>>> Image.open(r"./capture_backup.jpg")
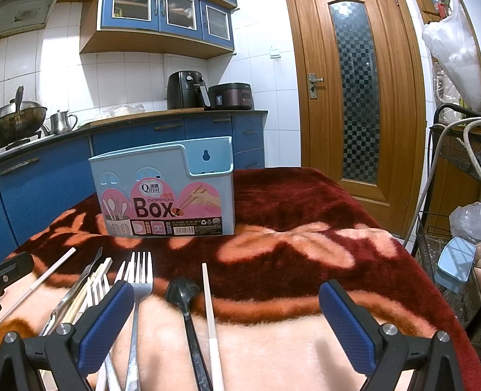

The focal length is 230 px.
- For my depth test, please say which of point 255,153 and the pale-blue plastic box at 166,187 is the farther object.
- point 255,153
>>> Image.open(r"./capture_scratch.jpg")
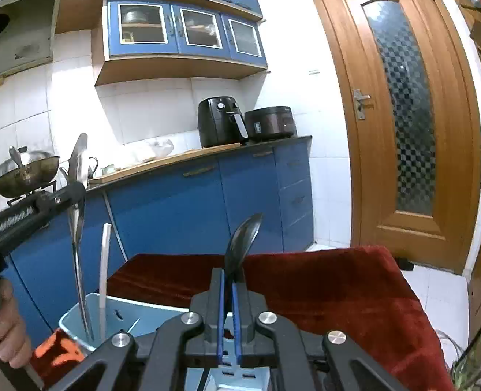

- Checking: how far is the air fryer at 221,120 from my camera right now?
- around 45.1 inches
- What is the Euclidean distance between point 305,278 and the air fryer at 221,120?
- around 38.9 inches
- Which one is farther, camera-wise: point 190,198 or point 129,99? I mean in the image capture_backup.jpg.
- point 129,99
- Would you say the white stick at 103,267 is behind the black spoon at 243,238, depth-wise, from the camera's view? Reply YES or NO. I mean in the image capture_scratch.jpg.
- YES
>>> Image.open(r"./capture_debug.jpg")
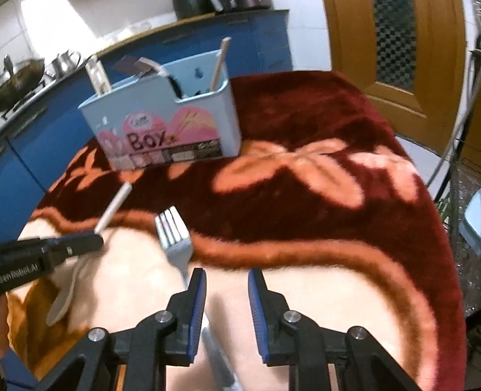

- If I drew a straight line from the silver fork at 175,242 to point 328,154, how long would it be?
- around 6.7 inches
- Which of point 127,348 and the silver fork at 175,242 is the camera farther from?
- the silver fork at 175,242
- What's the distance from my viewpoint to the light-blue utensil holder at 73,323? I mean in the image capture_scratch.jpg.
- around 5.8 inches
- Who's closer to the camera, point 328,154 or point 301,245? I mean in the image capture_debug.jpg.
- point 301,245
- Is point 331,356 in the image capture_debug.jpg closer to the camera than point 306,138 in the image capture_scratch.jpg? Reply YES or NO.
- YES
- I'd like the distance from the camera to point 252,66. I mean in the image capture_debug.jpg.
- around 44.0 inches
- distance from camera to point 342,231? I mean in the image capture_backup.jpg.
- around 9.9 inches
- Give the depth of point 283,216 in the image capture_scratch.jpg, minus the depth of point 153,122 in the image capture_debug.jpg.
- 41.4 inches
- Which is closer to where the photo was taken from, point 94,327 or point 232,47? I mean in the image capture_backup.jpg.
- point 94,327
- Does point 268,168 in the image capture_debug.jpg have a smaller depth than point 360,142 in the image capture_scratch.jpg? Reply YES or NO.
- YES
